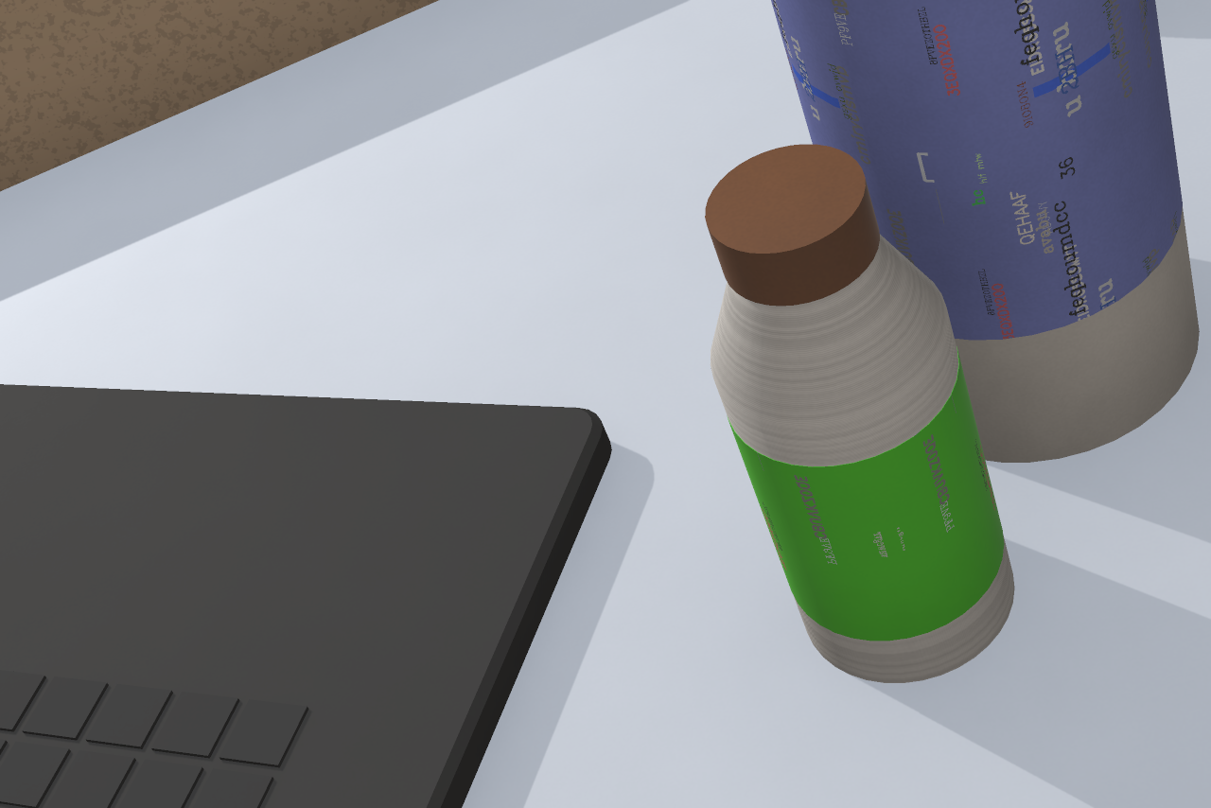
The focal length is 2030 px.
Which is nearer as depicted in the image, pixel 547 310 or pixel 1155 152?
pixel 1155 152

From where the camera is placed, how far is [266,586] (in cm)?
49.4

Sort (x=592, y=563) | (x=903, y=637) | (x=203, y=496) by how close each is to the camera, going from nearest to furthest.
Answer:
1. (x=903, y=637)
2. (x=592, y=563)
3. (x=203, y=496)

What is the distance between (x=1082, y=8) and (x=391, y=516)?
20.9 cm

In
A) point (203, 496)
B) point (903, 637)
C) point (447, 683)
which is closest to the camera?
point (903, 637)

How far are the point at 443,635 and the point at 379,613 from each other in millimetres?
19

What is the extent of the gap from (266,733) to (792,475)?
0.144 m

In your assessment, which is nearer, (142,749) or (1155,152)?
(1155,152)

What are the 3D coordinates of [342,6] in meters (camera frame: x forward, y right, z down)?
(0.677, -0.087, -0.132)

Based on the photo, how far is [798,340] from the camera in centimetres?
37.4

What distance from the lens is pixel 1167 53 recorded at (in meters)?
0.553

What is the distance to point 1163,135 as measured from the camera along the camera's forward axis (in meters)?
0.427

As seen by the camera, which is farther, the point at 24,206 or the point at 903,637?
the point at 24,206

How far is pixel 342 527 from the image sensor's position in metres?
0.501

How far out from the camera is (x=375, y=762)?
44.5 cm

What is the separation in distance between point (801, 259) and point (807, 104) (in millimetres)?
74

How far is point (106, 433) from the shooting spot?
1.820 ft

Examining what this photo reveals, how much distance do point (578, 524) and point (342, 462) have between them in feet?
0.224

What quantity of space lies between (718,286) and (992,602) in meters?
0.143

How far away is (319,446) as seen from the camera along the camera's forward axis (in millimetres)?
525

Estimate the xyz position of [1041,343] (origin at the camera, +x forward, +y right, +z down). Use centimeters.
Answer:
(43.9, 9.4, -1.3)

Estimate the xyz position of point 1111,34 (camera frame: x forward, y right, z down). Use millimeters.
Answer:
(396, 98, -72)

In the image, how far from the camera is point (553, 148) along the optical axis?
607 millimetres
